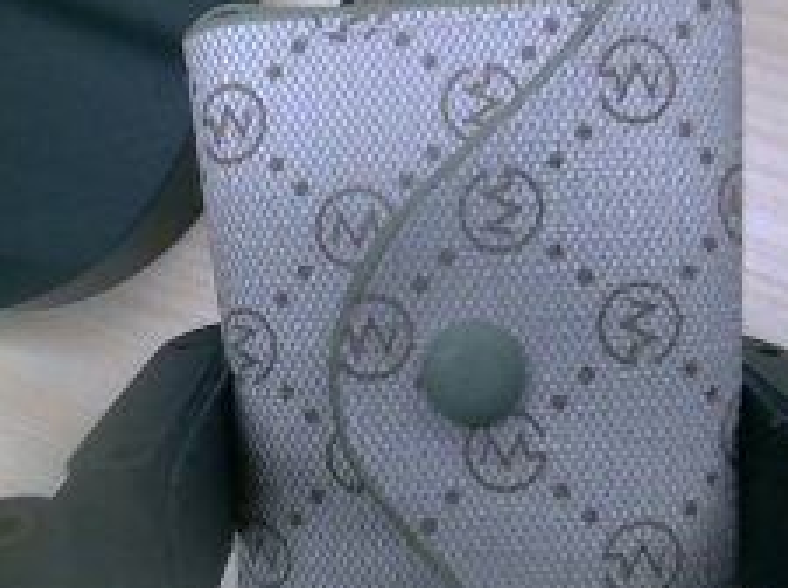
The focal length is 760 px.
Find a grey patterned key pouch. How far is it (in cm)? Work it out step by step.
Pixel: (467, 148)
Edge pixels: (228, 350), (739, 333)
Size in the image = sqrt((739 - 228)^2 + (350 - 333)^2) = 511 px
True size ≈ 5.3 cm
Depth = focal length * true size / size in the image = 760 * 5.3 / 511 = 7.9 cm
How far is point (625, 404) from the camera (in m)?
0.076
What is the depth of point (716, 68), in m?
0.073
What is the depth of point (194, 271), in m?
0.213
